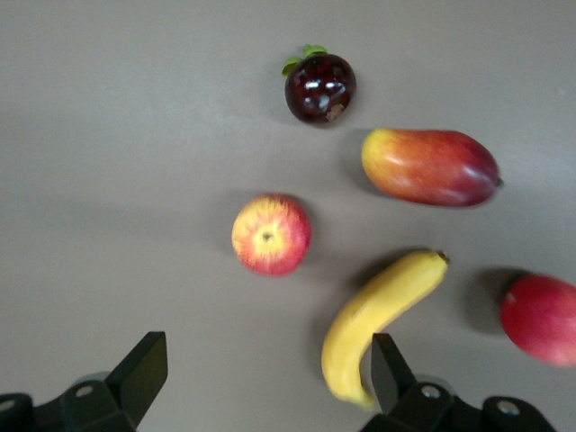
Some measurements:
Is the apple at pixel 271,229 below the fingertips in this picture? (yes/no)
No.
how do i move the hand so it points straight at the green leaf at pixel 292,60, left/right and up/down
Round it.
Right by 0.01 metres and up by 0.19 metres.
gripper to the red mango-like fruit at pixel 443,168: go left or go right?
Right.
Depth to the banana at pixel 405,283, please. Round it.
0.33 metres.
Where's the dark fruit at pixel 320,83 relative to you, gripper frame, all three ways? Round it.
Right by 0.03 metres, up by 0.16 metres and forward by 0.13 metres.
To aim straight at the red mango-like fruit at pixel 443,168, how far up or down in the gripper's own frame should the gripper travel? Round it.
Up by 0.09 metres.
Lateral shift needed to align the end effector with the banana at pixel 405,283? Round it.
Right by 0.12 metres.
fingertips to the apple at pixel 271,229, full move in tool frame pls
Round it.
Left by 0.01 metres, up by 0.04 metres and forward by 0.14 metres.
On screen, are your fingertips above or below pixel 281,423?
Above.
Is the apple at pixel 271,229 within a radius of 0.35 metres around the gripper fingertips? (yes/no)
Yes.
